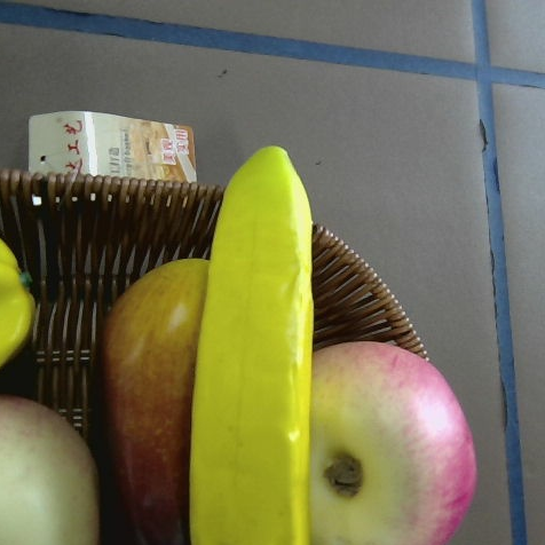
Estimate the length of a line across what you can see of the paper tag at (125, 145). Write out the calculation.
True size ~ 7.2 cm
Endpoints: (29, 139), (193, 150)
Apparent size = sqrt((193 - 29)**2 + (150 - 139)**2) = 164 px
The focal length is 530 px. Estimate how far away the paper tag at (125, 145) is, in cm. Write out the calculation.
Distance from the camera = focal length * true size / apparent size = 530 * 7.2 / 164 = 23.3 cm
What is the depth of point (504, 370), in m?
0.30
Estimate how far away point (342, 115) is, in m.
0.28
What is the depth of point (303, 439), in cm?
15.1
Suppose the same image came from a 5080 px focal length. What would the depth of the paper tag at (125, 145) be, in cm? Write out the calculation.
Distance from the camera = focal length * true size / apparent size = 5080 * 7.2 / 164 = 223.0 cm
